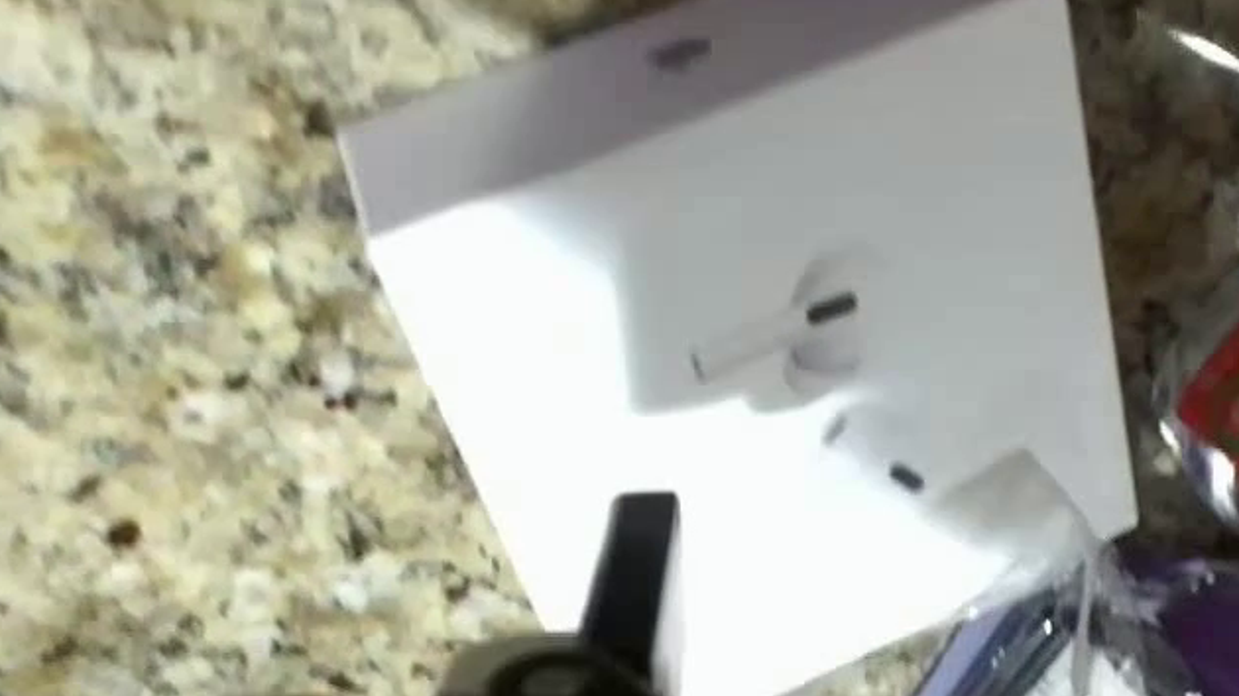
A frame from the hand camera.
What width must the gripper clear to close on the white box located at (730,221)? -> 0.100 meters
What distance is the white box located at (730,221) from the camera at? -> 0.197 meters
